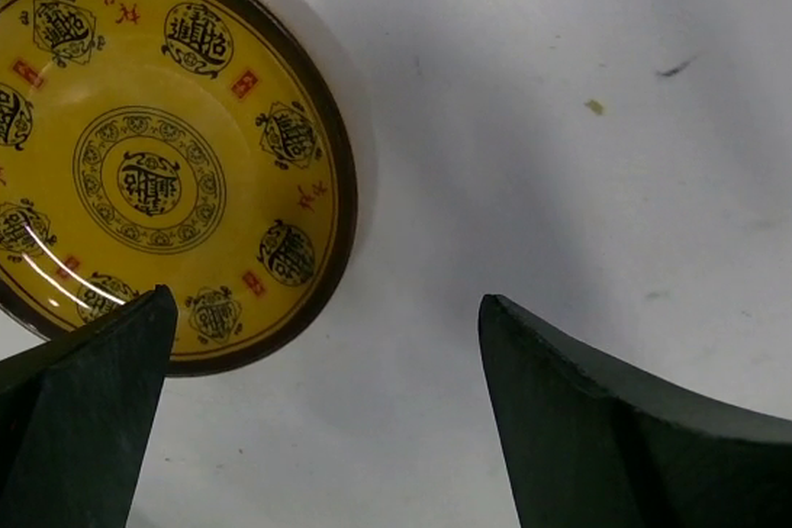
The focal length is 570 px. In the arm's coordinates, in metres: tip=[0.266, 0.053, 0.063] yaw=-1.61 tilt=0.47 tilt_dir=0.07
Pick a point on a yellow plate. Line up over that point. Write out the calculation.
Yellow plate: at (122, 131)
Spot straight below the gripper: (338, 235)
Offset right in the image ≈ -0.074 m
Offset up in the image ≈ 0.031 m
Image right, in the arm's axes = (cos(yaw), sin(yaw)) = (cos(-1.61), sin(-1.61)) = (-0.039, -0.999)
Image up, in the arm's axes = (-sin(yaw), cos(yaw)) = (0.999, -0.039)
Move = offset right · image right + offset up · image up = -0.074 · (-0.039, -0.999) + 0.031 · (0.999, -0.039) = (0.034, 0.073) m
New position = tip + move = (0.266, 0.053) + (0.034, 0.073) = (0.300, 0.126) m
Length of the move = √(0.034² + 0.073²) = 0.081 m
Lined up to begin with (within 0.02 m)? 0.081 ≥ 0.02, so no
